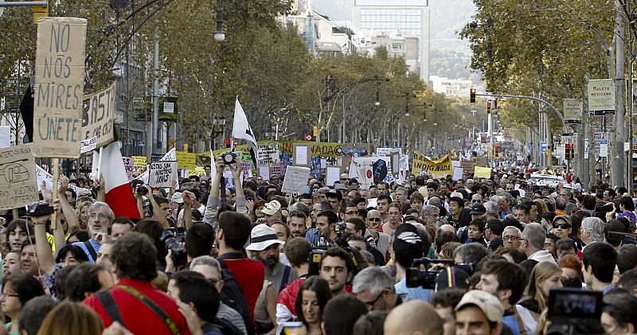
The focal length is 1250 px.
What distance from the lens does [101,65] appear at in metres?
30.8

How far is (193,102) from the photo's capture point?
47.9 m

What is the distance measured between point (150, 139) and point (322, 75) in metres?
34.8

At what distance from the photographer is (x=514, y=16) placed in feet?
117

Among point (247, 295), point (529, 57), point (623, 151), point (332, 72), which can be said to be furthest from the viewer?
point (332, 72)

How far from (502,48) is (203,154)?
1194 centimetres

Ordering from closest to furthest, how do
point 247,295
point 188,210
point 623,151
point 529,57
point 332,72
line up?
point 247,295, point 188,210, point 623,151, point 529,57, point 332,72

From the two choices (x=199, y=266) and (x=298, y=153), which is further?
(x=298, y=153)

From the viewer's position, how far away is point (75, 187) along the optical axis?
732 inches

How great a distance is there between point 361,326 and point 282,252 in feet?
14.7

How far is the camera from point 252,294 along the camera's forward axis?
7.99 m

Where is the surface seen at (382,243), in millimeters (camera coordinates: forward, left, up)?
(12469, -640, -763)

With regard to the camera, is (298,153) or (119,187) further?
(298,153)

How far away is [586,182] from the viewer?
40.2 meters

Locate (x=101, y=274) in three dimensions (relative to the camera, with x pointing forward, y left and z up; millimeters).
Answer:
(6543, 1137, -563)

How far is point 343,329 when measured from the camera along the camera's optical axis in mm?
6379

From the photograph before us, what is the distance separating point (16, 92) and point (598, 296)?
31530 millimetres

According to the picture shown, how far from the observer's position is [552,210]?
19.5 meters

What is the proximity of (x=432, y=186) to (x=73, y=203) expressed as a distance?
949 cm

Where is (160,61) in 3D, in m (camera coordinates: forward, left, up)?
(43.97, 5.57, 3.73)

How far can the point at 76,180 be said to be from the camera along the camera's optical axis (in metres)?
24.5

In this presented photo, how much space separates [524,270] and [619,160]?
22545 millimetres

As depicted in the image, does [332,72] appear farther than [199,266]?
Yes
